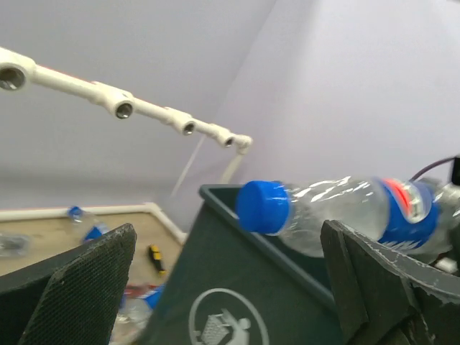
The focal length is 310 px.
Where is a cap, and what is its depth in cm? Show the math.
Pixel: (263, 200)
Edges: (236, 206), (289, 208)
Size in the image = sqrt((289 - 236)**2 + (208 - 206)**2) = 53 px
Physical size ~ 3.3 cm
Depth = focal length * physical size / size in the image = 310 * 3.3 / 53 = 19.3 cm
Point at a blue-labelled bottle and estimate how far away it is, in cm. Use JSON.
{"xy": [402, 212], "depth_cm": 22.8}
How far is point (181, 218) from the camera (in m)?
1.090
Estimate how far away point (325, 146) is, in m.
0.859
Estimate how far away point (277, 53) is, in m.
0.936
